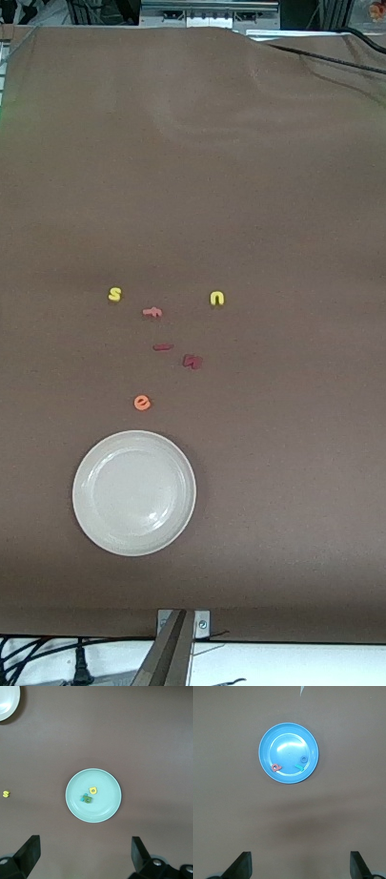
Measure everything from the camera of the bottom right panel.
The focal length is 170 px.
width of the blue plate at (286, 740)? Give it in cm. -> 19.8
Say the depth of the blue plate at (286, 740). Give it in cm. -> 56.2
